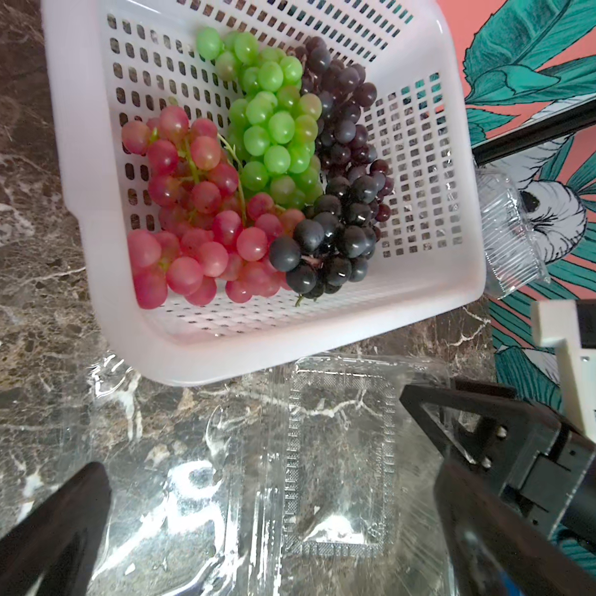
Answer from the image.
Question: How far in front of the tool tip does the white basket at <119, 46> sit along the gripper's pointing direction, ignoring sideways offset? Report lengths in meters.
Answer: 0.206 meters.

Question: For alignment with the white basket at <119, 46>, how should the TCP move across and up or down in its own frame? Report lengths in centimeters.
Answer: 9.9 centimeters to the left and 12.3 centimeters up.

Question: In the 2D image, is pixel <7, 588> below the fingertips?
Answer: Yes.

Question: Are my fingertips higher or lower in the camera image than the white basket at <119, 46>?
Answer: Lower.

